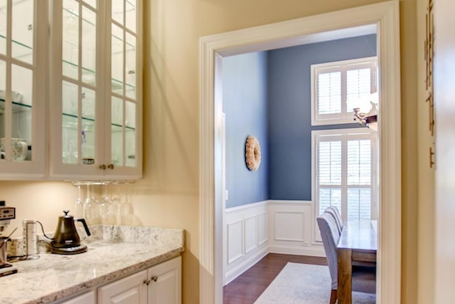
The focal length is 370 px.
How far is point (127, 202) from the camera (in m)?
2.58
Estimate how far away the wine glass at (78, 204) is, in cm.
251.8
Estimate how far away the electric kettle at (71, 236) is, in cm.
215.0
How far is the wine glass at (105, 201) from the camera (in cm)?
262.3
